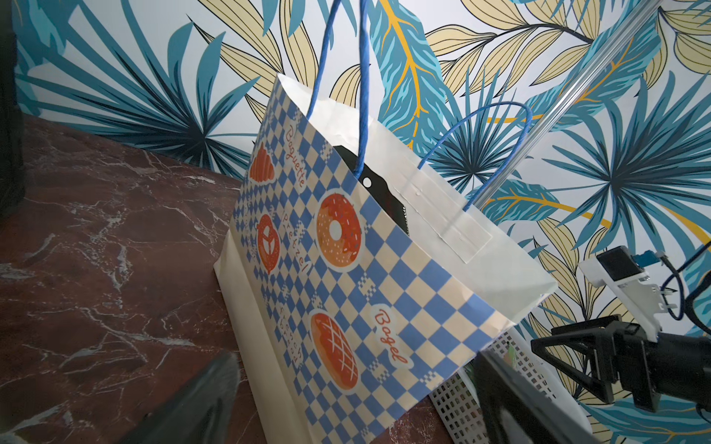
Q1. Teleop check — nudging the hand 10 cm forward, would it still be short of the bag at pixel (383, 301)? Answer yes or no.
A1. no

Q2. how far left-right is the bag relative to the hand
[centimeters]
A2. 1.6 to the right

